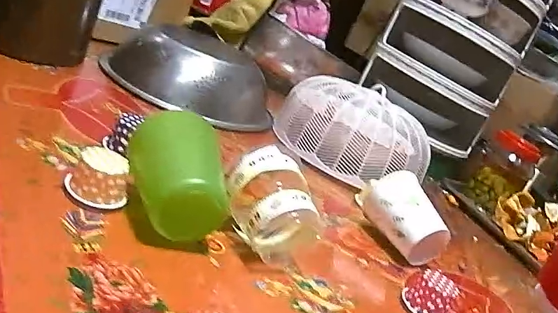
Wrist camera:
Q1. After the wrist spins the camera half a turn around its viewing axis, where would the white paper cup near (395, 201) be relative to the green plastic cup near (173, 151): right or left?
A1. Left.

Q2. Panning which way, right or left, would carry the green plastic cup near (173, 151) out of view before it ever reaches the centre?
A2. Right.

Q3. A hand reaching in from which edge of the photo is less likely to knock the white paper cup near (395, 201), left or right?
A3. Left.

